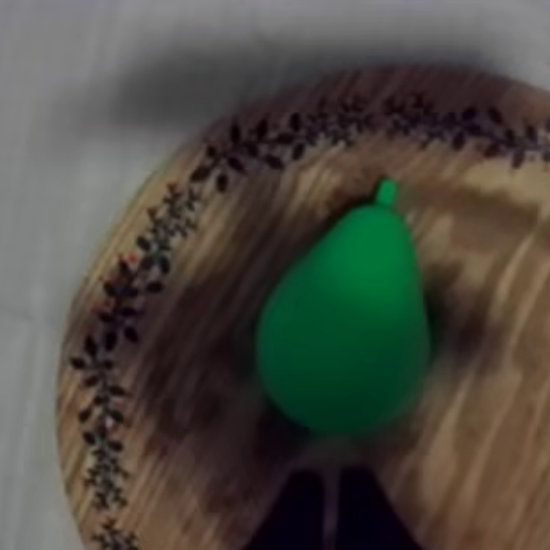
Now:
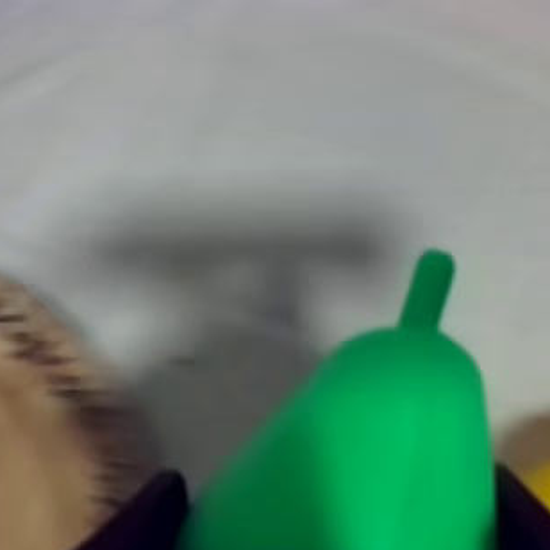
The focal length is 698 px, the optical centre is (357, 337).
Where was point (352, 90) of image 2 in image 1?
out of view
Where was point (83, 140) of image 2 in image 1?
out of view
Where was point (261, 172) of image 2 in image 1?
out of view
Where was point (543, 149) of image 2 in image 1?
out of view
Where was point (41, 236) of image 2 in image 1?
out of view
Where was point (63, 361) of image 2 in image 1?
out of view
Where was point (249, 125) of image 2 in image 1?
out of view
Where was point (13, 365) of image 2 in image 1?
out of view
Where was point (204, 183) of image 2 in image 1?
out of view
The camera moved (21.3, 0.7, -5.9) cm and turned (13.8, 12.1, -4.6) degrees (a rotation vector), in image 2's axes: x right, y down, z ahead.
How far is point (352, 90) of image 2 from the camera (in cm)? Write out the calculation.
Match in image 1: out of view, so can't triangulate
Depth ≈ 39.2 cm
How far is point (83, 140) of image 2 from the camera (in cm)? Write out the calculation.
Match in image 1: out of view, so can't triangulate
Depth ≈ 36.2 cm
